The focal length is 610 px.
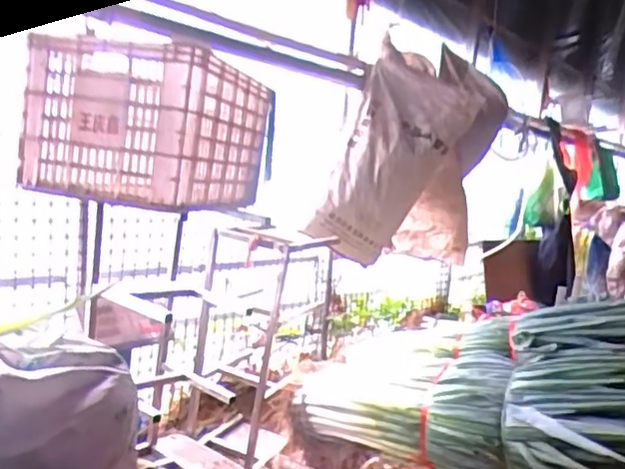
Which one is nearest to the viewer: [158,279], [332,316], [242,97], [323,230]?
[242,97]

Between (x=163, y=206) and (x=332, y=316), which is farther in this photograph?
(x=332, y=316)

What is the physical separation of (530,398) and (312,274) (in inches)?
48.42

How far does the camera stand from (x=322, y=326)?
2462mm

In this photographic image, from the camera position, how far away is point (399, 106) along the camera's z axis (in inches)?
90.12

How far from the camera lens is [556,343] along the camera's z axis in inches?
60.30

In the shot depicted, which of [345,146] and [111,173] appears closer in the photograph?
[111,173]

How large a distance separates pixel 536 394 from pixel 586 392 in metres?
0.10

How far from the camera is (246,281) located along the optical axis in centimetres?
200.2

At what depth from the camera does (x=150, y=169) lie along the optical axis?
3.646 feet

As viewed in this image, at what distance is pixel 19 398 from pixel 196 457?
0.78m

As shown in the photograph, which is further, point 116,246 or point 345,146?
point 345,146

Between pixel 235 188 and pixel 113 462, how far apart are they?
2.120 ft

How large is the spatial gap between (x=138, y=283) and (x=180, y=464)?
1.875 feet

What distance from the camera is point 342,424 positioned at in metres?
1.59

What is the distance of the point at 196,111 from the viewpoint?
1.12 meters

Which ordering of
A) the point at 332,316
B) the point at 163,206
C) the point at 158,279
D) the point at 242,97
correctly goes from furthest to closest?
the point at 332,316, the point at 158,279, the point at 242,97, the point at 163,206

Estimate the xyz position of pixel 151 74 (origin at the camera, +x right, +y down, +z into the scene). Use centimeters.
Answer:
(-30.3, -30.1, 115.4)

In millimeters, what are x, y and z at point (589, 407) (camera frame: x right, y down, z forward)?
(573, 358, 1270)

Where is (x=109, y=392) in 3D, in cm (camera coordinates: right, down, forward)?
(-33.9, 26.4, 102.6)

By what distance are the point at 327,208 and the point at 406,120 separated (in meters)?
0.47

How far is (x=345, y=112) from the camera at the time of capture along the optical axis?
7.414 ft

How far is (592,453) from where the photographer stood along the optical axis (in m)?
1.20
